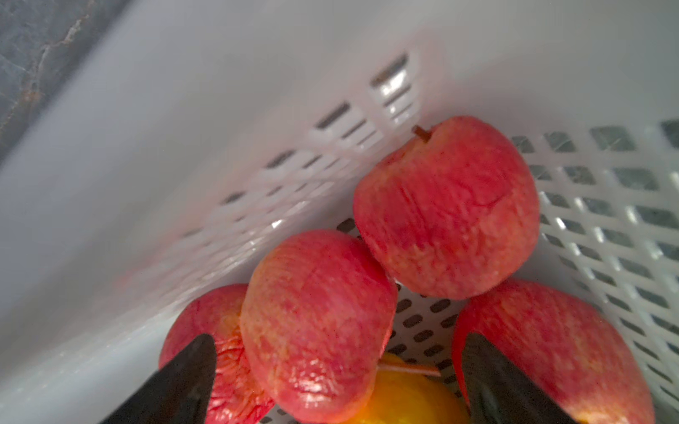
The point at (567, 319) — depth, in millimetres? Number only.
96
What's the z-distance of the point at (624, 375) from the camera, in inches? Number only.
3.5
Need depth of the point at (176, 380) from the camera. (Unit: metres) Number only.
0.079
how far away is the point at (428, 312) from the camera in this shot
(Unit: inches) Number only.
5.7
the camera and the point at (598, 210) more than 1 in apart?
Yes
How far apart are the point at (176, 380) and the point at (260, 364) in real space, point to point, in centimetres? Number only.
2.3
